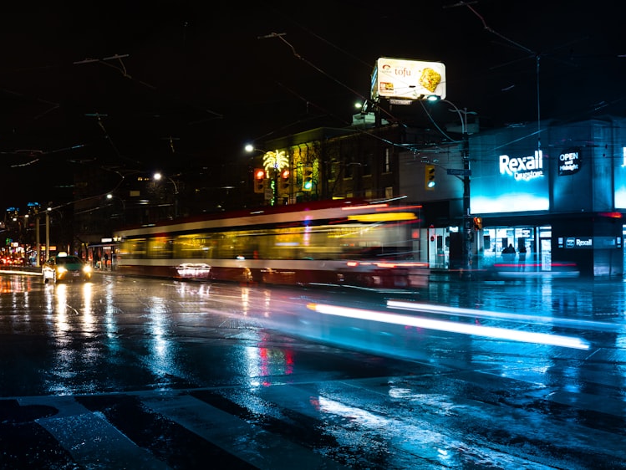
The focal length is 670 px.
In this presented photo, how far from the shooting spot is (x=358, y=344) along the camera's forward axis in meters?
12.6

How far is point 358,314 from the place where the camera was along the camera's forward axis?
1611cm

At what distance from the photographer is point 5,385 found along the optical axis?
28.6ft

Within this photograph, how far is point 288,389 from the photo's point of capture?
8450 mm

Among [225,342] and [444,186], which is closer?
[225,342]

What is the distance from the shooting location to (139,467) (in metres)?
5.23

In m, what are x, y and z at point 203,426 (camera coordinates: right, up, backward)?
(-1.08, -1.88, -6.55)

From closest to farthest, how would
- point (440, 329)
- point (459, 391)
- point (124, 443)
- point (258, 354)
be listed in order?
point (124, 443) → point (459, 391) → point (258, 354) → point (440, 329)

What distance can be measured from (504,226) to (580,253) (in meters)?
5.30

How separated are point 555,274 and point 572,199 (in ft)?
14.0

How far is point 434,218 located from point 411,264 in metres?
24.0

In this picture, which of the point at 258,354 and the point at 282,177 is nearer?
the point at 258,354

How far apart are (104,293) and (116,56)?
12682mm

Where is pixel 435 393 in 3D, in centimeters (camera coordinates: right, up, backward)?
(151, -195, -823)

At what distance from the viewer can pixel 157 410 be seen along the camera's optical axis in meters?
7.29

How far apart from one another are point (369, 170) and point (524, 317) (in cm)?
3536

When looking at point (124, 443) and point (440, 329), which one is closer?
point (124, 443)

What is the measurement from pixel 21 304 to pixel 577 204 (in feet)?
93.9

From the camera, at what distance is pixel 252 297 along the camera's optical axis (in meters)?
24.2

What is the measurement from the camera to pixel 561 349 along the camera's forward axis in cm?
1201

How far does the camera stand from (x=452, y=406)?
24.7 ft

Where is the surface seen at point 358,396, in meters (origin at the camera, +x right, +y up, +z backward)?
(0.55, -1.94, -7.99)

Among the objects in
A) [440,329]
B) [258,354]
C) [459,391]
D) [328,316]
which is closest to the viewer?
[459,391]
